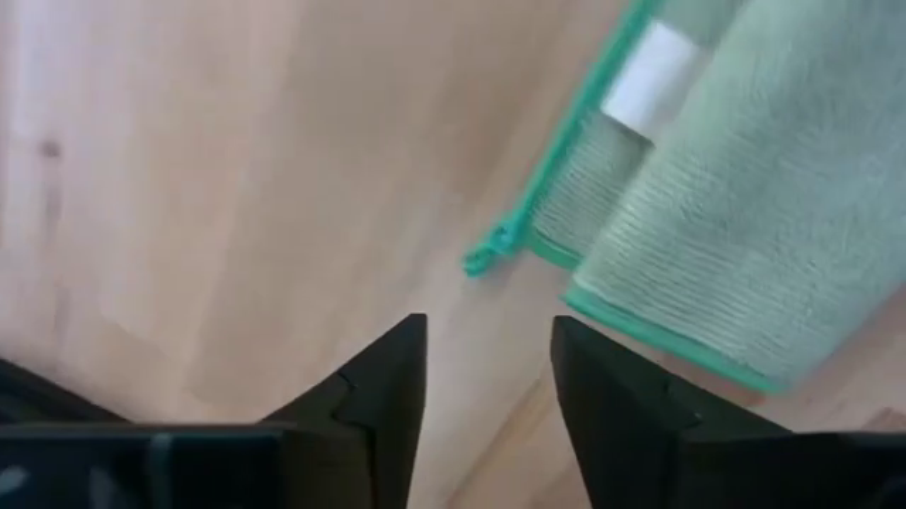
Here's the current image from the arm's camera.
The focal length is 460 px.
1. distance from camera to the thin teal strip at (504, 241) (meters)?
The thin teal strip at (504, 241) appears at a camera distance of 0.145 meters.
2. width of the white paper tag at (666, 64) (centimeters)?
The breadth of the white paper tag at (666, 64) is about 1.9 centimeters.
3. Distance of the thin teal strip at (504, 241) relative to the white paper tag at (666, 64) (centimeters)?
The Euclidean distance from the white paper tag at (666, 64) to the thin teal strip at (504, 241) measures 6.6 centimeters.
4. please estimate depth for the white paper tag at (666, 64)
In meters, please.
Seen from the camera, the white paper tag at (666, 64) lies at a depth of 0.120 meters.
